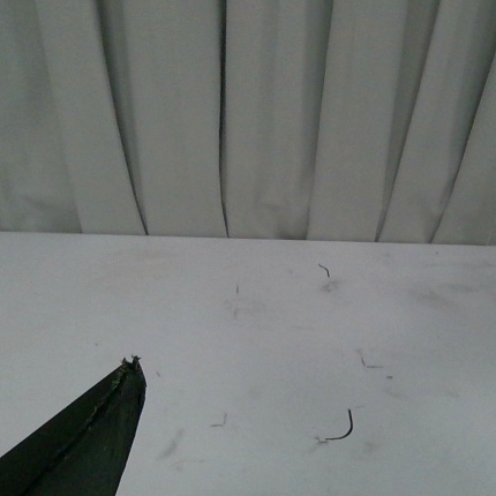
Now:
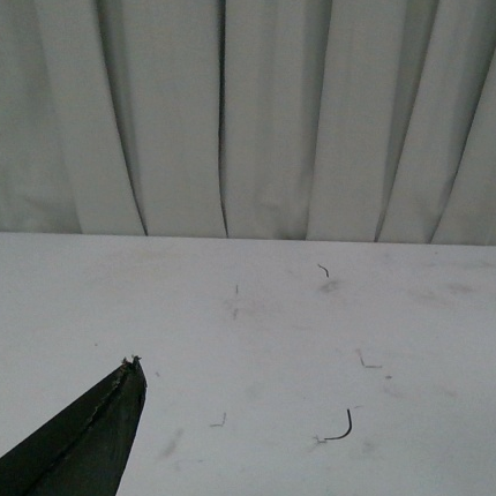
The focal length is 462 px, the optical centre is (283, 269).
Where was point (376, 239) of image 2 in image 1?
[377, 239]
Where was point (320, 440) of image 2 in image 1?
[321, 440]
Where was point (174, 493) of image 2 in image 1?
[175, 493]
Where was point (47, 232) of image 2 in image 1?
[48, 231]
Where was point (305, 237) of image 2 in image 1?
[305, 236]
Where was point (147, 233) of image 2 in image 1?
[147, 233]
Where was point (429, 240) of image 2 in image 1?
[430, 240]
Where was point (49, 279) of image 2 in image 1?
[49, 279]
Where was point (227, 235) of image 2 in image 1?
[228, 235]
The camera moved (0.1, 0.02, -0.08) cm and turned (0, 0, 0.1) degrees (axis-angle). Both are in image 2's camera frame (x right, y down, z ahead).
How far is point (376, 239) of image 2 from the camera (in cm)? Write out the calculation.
Same point in image 1: (377, 239)
Lens distortion: small
Without the rotation = (377, 239) rotated by (0, 0, -0.1) degrees = (377, 239)
Shift in x = 377 - 376 = 1 px, too small to triangulate
Depth ~ 70.9 cm
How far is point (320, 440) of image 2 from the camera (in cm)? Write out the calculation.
Same point in image 1: (321, 440)
Lens distortion: small
Without the rotation = (321, 440) rotated by (0, 0, -0.1) degrees = (321, 440)
Shift in x = 321 - 320 = 1 px, too small to triangulate
Depth ~ 39.6 cm
